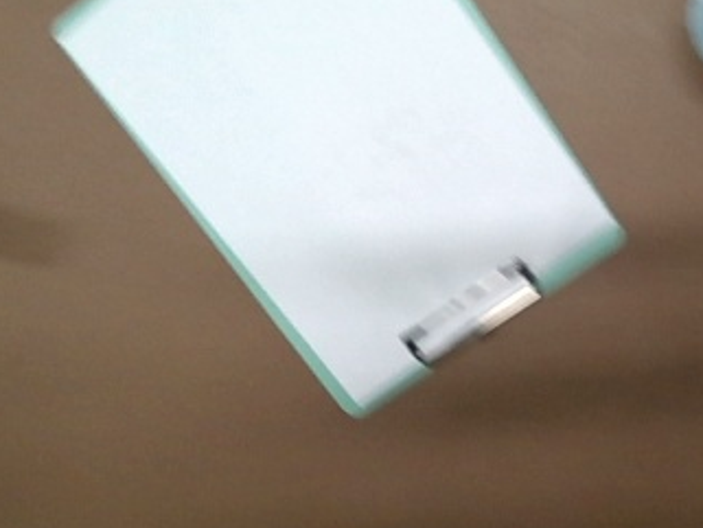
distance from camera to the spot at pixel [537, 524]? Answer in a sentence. In this image, the depth of the spot at pixel [537, 524] is roughly 0.574 m.
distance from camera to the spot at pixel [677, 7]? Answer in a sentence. In this image, the depth of the spot at pixel [677, 7] is roughly 0.498 m.
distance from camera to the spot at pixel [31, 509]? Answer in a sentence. In this image, the depth of the spot at pixel [31, 509] is roughly 0.641 m.
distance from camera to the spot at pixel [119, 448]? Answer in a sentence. In this image, the depth of the spot at pixel [119, 448] is roughly 0.619 m.
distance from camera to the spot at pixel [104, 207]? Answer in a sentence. In this image, the depth of the spot at pixel [104, 207] is roughly 0.587 m.
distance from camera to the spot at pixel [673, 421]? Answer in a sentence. In this image, the depth of the spot at pixel [673, 421] is roughly 0.542 m.
